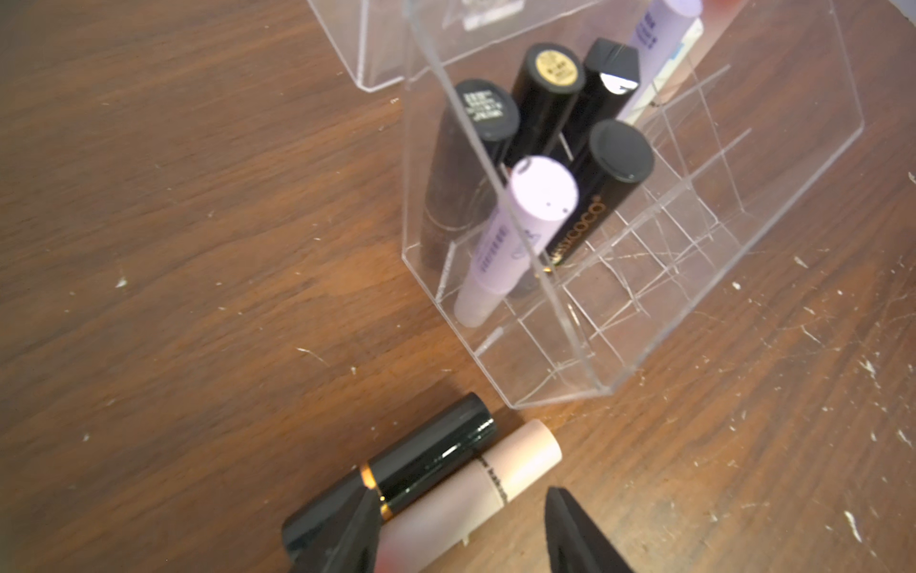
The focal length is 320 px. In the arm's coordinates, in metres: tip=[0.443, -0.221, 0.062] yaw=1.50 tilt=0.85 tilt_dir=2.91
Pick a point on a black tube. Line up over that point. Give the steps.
Black tube: pixel (436, 446)
Where the gripper would land: (447, 484)
Error right in the picture ≈ -0.005 m
Error up in the picture ≈ 0.012 m
Picture right, in the arm's axes = (cos(yaw), sin(yaw)) = (cos(1.50), sin(1.50)) = (0.071, 0.997)
Picture up, in the arm's axes = (-sin(yaw), cos(yaw)) = (-0.997, 0.071)
Move = error right * picture right + error up * picture up = -0.005 * (0.071, 0.997) + 0.012 * (-0.997, 0.071) = (-0.012, -0.004) m
Target = tip + move = (0.443, -0.221) + (-0.012, -0.004) = (0.431, -0.225) m
Distance to move = sqrt((-0.012)^2 + (-0.004)^2) = 0.013 m
Lined up to begin with (within 0.02 m)? 0.013 < 0.02, so yes
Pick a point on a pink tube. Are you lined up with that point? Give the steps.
Pink tube: pixel (516, 462)
Where the gripper would land: (447, 484)
Error right in the picture ≈ 0.026 m
Error up in the picture ≈ 0.007 m
Picture right, in the arm's axes = (cos(yaw), sin(yaw)) = (cos(1.50), sin(1.50)) = (0.071, 0.997)
Picture up, in the arm's axes = (-sin(yaw), cos(yaw)) = (-0.997, 0.071)
Move = error right * picture right + error up * picture up = 0.026 * (0.071, 0.997) + 0.007 * (-0.997, 0.071) = (-0.005, 0.026) m
Target = tip + move = (0.443, -0.221) + (-0.005, 0.026) = (0.438, -0.195) m
Distance to move = sqrt((-0.005)^2 + 0.026^2) = 0.026 m
Lined up (within 0.02 m)? 0.026 >= 0.02, so no
